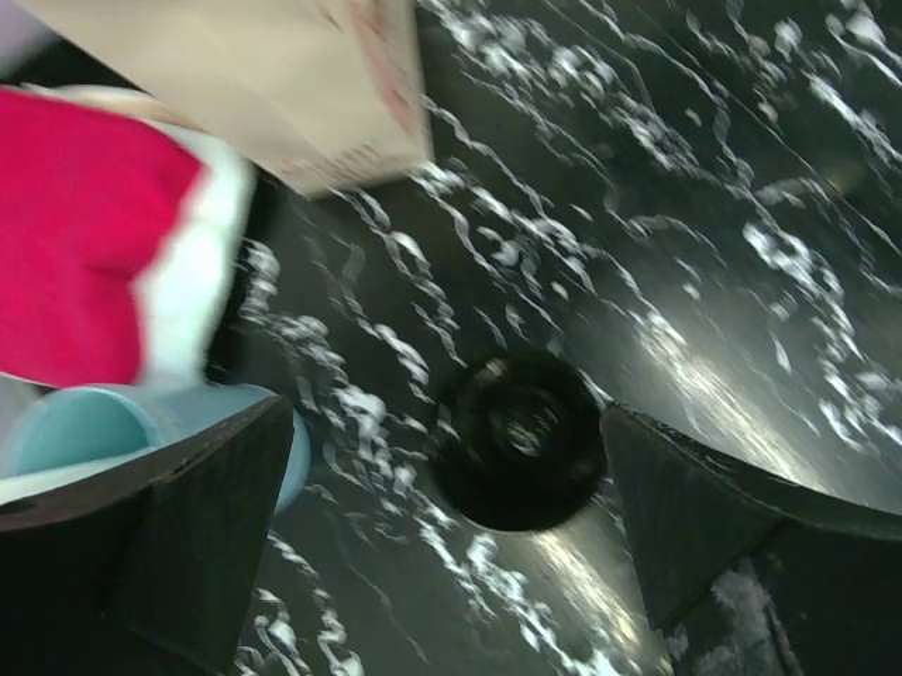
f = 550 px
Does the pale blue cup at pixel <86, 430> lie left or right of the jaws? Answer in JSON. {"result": "left"}
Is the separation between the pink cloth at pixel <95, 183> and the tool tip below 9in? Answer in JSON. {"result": false}
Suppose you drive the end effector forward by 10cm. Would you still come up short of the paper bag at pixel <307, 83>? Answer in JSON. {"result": true}
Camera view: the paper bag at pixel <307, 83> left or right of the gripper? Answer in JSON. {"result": "left"}
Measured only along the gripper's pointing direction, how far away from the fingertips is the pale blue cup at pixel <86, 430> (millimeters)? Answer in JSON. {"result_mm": 98}
